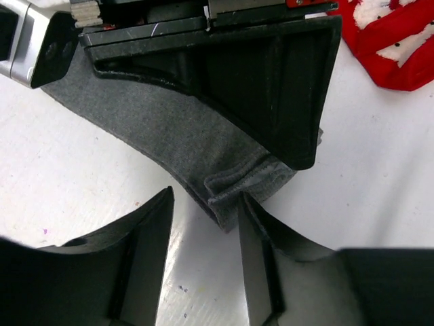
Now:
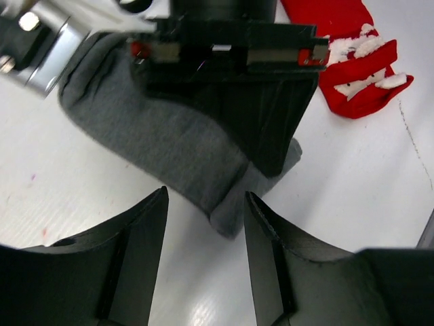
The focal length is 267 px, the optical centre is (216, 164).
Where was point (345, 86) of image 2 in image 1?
[393, 48]
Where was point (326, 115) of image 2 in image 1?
[371, 92]
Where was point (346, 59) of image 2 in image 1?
[388, 11]
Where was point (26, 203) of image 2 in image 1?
hidden
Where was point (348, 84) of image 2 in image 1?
[397, 44]
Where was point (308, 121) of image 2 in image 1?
[347, 105]
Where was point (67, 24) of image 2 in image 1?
moved
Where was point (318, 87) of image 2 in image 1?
[354, 59]
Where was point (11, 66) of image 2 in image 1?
moved
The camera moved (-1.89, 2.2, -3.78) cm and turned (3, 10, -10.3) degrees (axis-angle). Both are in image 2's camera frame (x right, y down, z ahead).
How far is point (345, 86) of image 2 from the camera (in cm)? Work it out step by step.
In image 1: (393, 48)
Lens distortion: small
Corrected for the turn = (393, 48) rotated by (-3, -10, 10.3) degrees = (344, 100)
Shift in y = 100 - 86 = 14 px
Pixels from centre = 100 - 164 = -64 px
Depth = (focal length * move down - pixels from centre * move ahead) / shift = (267 * 2.2 - (-64) * (-3.78)) / 14 = (587.4 - 241.92) / 14 = 345.48 / 14 = 24.7 cm
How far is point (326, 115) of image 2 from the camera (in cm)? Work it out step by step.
In image 1: (371, 92)
Lens distortion: small
Corrected for the turn = (371, 92) rotated by (-3, -10, 10.3) degrees = (321, 134)
Shift in y = 134 - 115 = 19 px
Pixels from centre = 134 - 164 = -30 px
Depth = (focal length * move down - pixels from centre * move ahead) / shift = (267 * 2.2 - (-30) * (-3.78)) / 19 = (587.4 - 113.4) / 19 = 474 / 19 = 24.9 cm
